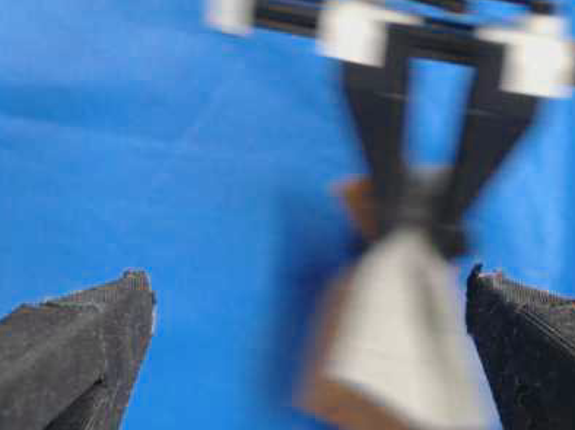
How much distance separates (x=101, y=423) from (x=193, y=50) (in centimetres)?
26.7

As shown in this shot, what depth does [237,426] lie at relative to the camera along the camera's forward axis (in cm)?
31.1

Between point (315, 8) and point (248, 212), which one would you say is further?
point (248, 212)

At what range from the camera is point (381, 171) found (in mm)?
282

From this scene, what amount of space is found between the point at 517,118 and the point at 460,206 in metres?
0.035

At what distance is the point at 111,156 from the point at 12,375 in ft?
0.849

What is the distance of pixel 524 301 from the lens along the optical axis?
0.139 metres

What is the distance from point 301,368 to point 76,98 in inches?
5.61

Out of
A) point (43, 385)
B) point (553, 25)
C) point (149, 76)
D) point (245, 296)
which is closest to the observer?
point (43, 385)

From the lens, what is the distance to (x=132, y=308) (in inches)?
5.97

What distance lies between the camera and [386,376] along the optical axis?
263mm

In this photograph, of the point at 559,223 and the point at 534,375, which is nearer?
the point at 534,375

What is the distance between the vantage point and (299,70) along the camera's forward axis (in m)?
0.385

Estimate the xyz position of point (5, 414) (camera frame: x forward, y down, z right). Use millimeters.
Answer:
(105, 23, -32)

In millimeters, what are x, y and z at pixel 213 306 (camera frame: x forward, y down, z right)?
(332, 33, -26)

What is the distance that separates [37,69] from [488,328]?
0.274 metres

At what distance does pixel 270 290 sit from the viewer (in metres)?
0.337

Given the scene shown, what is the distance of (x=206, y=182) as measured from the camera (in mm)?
358

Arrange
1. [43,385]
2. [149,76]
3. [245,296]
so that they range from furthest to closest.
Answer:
[149,76] → [245,296] → [43,385]

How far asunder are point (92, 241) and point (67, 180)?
0.093 ft

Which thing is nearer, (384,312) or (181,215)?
(384,312)

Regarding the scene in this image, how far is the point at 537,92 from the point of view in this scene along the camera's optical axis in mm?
258

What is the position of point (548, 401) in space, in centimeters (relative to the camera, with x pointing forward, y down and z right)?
(12.4, 2.5, 3.5)
